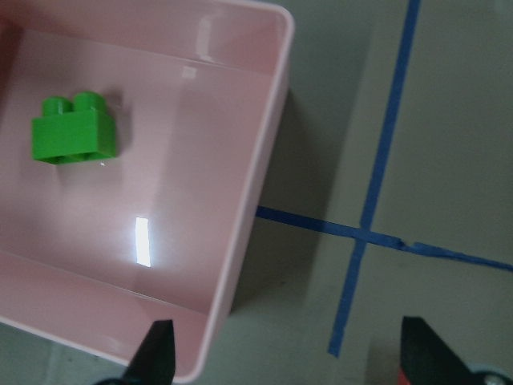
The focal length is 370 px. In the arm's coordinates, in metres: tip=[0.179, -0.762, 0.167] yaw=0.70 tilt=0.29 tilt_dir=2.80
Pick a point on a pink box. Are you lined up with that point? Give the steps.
Pink box: at (129, 241)
Spot straight below the gripper: (301, 284)
Offset right in the image ≈ -0.156 m
Offset up in the image ≈ 0.041 m
Image right, in the arm's axes = (cos(yaw), sin(yaw)) = (cos(0.70), sin(0.70)) = (0.765, 0.644)
Image up, in the arm's axes = (-sin(yaw), cos(yaw)) = (-0.644, 0.765)
Move = offset right × image right + offset up × image up = -0.156 × (0.765, 0.644) + 0.041 × (-0.644, 0.765) = (-0.146, -0.069) m
Goal = tip + move = (0.179, -0.762) + (-0.146, -0.069) = (0.033, -0.831) m
Distance to move = √((-0.146)² + (-0.069)²) = 0.161 m
Lined up (within 0.02 m)? 0.161 ≥ 0.02, so no
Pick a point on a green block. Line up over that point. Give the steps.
Green block: at (75, 131)
Spot straight below the gripper: (301, 284)
Offset right in the image ≈ -0.185 m
Offset up in the image ≈ 0.135 m
Image right, in the arm's axes = (cos(yaw), sin(yaw)) = (cos(0.70), sin(0.70)) = (0.765, 0.644)
Image up, in the arm's axes = (-sin(yaw), cos(yaw)) = (-0.644, 0.765)
Move = offset right × image right + offset up × image up = -0.185 × (0.765, 0.644) + 0.135 × (-0.644, 0.765) = (-0.228, -0.016) m
Goal = tip + move = (0.179, -0.762) + (-0.228, -0.016) = (-0.049, -0.778) m
Distance to move = √((-0.228)² + (-0.016)²) = 0.229 m
Lined up to begin with (within 0.02 m)? 0.229 ≥ 0.02, so no
